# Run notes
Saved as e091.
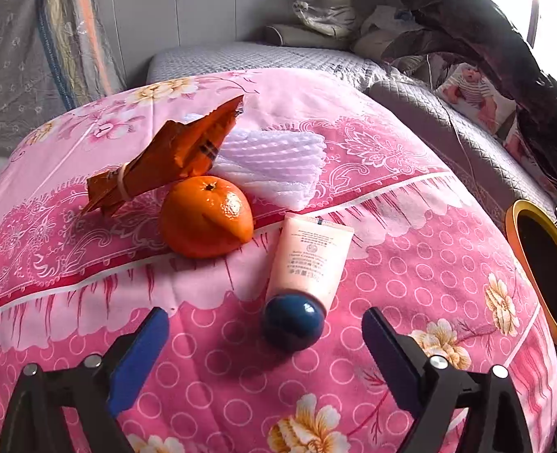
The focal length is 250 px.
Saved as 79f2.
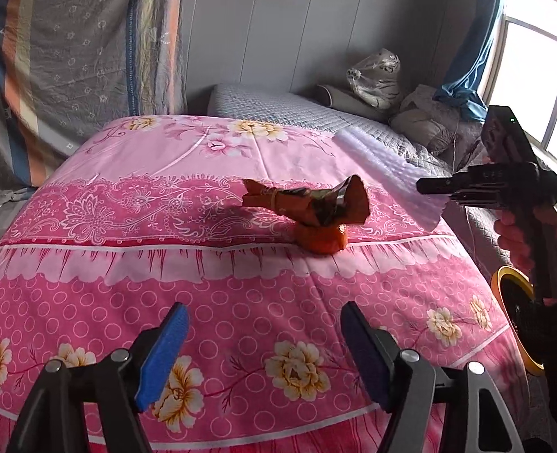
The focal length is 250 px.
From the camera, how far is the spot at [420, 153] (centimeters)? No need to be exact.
~130 centimeters

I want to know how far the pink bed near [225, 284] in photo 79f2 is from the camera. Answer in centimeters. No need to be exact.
~21 centimeters

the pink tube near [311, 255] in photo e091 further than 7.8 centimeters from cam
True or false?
true

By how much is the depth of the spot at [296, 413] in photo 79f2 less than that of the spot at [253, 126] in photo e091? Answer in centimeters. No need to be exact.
14 centimeters

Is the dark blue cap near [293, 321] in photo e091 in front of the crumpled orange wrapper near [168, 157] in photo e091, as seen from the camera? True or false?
true

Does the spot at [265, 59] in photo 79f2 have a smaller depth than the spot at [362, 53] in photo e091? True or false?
false

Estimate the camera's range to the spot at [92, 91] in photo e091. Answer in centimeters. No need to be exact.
~85 centimeters

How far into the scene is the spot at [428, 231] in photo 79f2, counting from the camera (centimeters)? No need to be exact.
~24 centimeters

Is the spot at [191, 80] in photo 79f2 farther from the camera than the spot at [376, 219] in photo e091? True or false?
true

